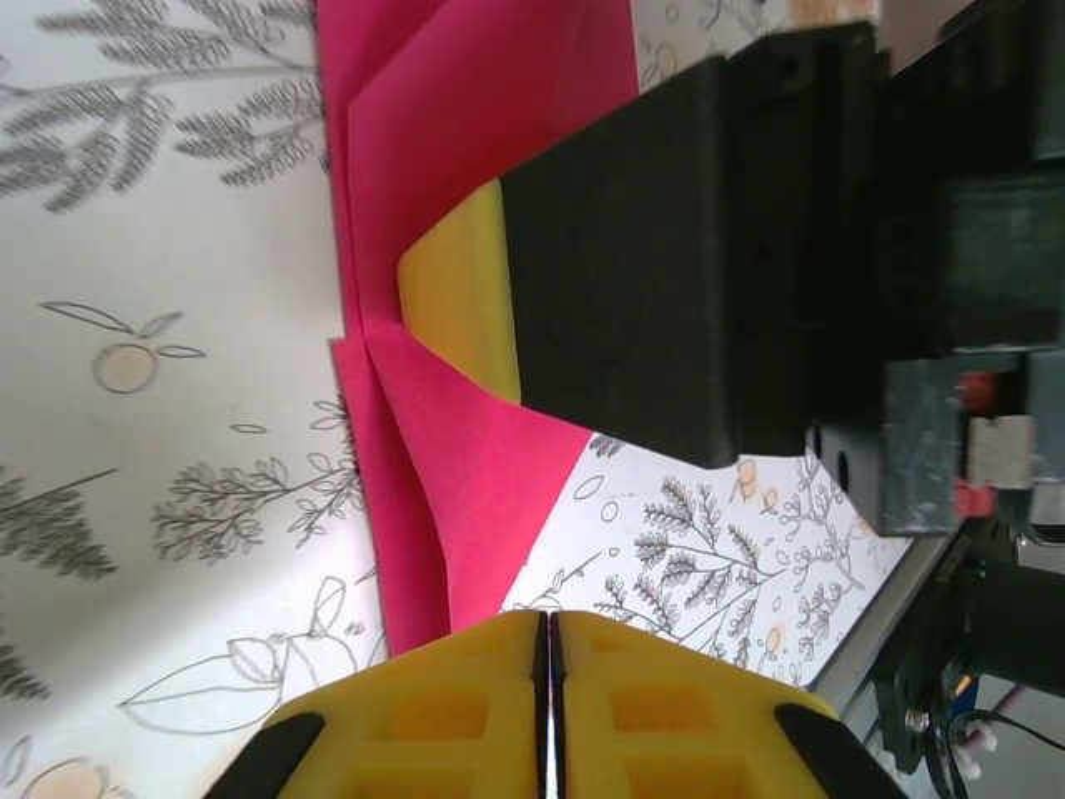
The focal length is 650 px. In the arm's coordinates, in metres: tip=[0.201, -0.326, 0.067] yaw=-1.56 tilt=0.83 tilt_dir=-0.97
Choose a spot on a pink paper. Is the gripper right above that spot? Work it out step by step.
Pink paper: at (445, 90)
Spot straight below the gripper: (380, 566)
Gap right in the picture ≈ 0.015 m
Gap up in the picture ≈ 0.099 m
Picture right, in the arm's axes = (cos(yaw), sin(yaw)) = (cos(-1.56), sin(-1.56)) = (0.011, -1.000)
Picture up, in the arm's axes = (-sin(yaw), cos(yaw)) = (1.000, 0.011)
Move = gap right × picture right + gap up × picture up = 0.015 × (0.011, -1.000) + 0.099 × (1.000, 0.011) = (0.099, -0.014) m
Goal = tip + move = (0.201, -0.326) + (0.099, -0.014) = (0.300, -0.340) m
Length of the move = √(0.099² + (-0.014)²) = 0.100 m
Lined up (within 0.02 m)? 0.100 ≥ 0.02, so no
